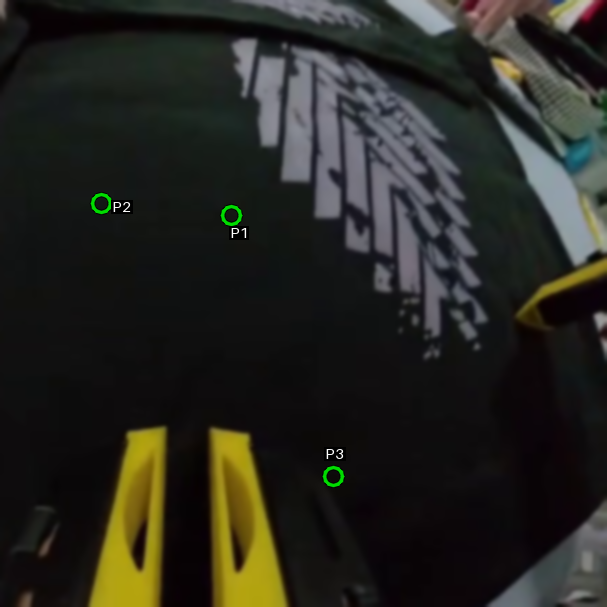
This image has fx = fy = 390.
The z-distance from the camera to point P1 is 22 cm.
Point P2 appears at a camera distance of 19 cm.
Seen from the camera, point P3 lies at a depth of 18 cm.
